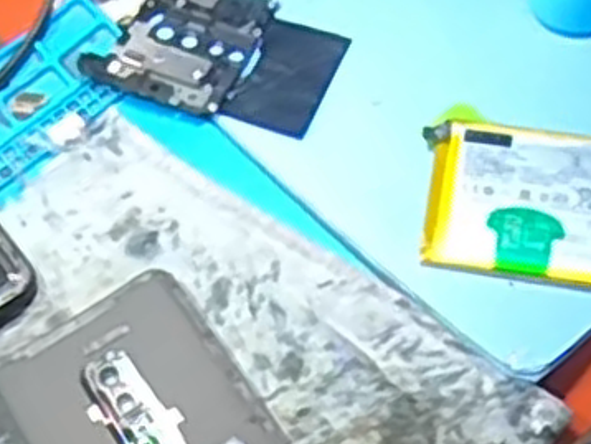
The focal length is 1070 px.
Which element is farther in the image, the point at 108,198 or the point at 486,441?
the point at 108,198

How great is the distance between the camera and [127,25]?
0.422m

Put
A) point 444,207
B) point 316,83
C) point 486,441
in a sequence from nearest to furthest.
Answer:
point 486,441
point 444,207
point 316,83

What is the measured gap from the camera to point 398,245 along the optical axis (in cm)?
36.6

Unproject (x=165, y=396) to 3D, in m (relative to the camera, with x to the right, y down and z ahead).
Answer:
(-0.042, 0.057, 0.346)

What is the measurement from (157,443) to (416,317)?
9.3cm

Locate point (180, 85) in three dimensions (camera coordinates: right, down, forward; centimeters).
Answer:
(-4.4, -5.2, 40.4)

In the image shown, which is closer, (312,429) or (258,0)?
(312,429)

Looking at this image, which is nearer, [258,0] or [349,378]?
[349,378]

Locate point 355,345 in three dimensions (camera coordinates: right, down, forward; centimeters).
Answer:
(2.0, 4.0, 34.9)

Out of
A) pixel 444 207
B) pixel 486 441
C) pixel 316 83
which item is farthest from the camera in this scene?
pixel 316 83

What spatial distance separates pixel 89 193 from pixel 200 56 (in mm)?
70

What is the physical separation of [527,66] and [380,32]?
2.28 inches

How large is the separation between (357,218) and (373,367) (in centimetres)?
5.7

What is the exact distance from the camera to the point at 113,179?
393mm

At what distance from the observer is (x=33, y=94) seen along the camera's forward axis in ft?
1.355

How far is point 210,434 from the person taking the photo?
1.119ft

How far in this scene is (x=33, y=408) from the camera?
0.344m

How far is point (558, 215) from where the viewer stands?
36.5cm

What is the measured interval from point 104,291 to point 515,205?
0.146 m

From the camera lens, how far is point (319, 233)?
37.3cm

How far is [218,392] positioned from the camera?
346 millimetres

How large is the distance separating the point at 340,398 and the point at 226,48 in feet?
0.491
